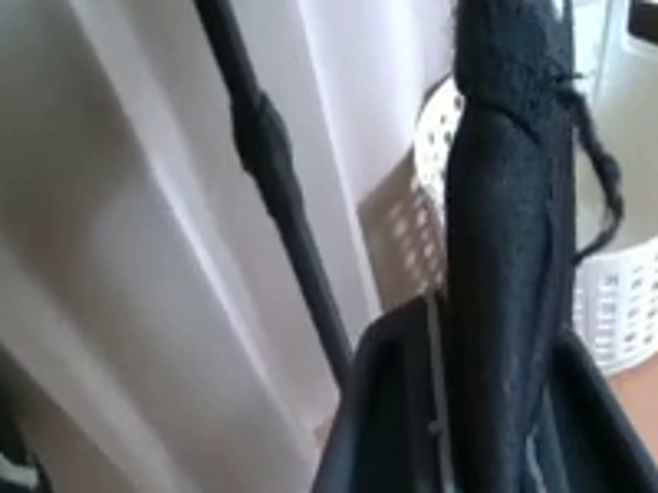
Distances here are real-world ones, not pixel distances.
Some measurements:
### Give an estimate of the distance between point (241, 221) and point (278, 290). Reply in plain English.
That's roughly 5.1 inches.

### Distance of point (241, 221) from the lens? Reply in plain English.
I'd estimate 38.9 inches.

### From where this photo was taken, how far away is point (133, 389)? Reply in plain English.
Close to 40.7 inches.

### What's the camera's distance to point (231, 491)? Reply in plain English.
50.1 inches or so.

